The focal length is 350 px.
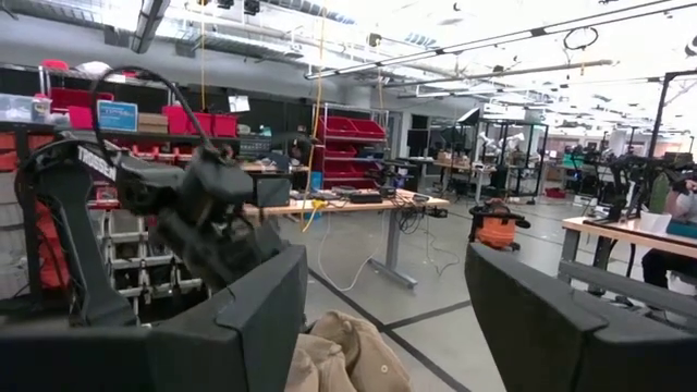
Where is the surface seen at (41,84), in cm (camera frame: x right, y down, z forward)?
(-293.3, -107.9, 330.1)

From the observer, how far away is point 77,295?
1.760 ft

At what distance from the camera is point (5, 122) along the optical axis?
6.574ft

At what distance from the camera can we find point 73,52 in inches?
178.06

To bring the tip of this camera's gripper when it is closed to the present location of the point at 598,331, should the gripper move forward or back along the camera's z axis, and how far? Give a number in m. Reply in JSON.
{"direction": "back", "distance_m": 0.052}

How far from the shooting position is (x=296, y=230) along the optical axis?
437.5 centimetres

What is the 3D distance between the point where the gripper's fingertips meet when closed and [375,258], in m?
3.536

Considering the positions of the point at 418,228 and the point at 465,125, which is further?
the point at 465,125

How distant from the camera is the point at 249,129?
15.926 feet

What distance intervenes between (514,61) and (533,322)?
20.717 feet

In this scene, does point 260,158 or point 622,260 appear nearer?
point 622,260

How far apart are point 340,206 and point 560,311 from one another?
8.162 feet

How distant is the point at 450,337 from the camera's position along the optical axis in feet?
7.711

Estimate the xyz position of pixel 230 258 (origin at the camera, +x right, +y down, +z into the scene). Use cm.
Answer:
(-13.6, 6.9, 39.7)

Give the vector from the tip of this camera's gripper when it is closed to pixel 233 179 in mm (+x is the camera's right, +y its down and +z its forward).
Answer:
(-144, -40, 291)

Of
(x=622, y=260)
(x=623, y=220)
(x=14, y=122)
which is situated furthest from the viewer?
(x=622, y=260)

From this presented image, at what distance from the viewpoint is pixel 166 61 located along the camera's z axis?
495.7 cm

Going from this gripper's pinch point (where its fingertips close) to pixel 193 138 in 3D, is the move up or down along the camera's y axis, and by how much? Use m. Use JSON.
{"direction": "up", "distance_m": 0.362}

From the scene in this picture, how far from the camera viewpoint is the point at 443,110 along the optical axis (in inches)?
232.12

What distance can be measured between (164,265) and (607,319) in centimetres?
234.3

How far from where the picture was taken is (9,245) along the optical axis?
211.6cm

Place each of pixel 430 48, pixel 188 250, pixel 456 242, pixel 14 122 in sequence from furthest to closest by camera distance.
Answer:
pixel 430 48
pixel 456 242
pixel 14 122
pixel 188 250

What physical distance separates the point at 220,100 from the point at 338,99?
6.299 ft

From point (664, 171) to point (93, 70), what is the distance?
4938mm

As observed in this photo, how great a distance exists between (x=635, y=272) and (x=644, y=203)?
747 millimetres

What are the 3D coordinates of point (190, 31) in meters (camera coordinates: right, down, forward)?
(-2.180, -2.270, 4.734)
